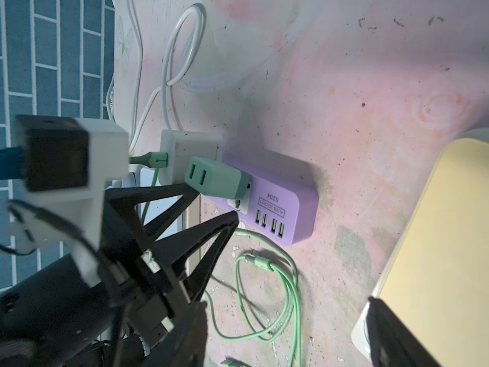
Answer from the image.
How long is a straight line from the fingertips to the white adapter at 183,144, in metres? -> 0.190
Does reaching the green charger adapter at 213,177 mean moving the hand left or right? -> left
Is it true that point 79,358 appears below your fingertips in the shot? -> yes
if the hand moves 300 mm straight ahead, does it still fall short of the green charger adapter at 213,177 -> no
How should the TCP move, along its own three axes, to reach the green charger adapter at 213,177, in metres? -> left 0.064, down 0.026, forward 0.142
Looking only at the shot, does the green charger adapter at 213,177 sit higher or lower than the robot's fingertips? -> higher
